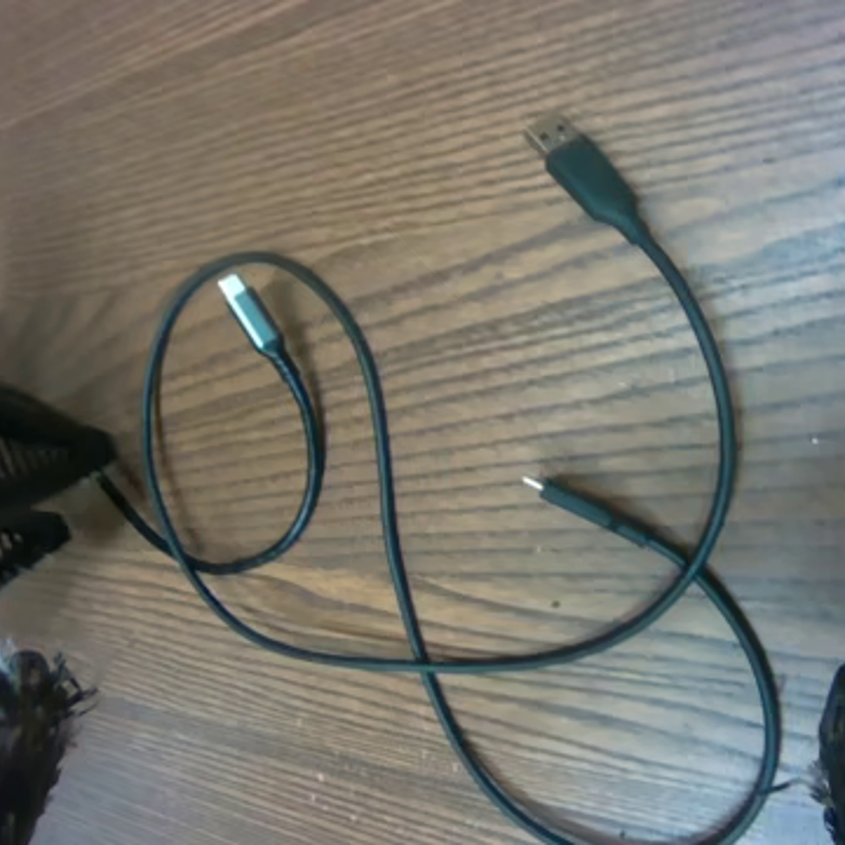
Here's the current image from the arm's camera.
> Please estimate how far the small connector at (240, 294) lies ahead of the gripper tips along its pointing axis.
0.216 meters.
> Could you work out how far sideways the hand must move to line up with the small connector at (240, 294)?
0.085 meters to the left.
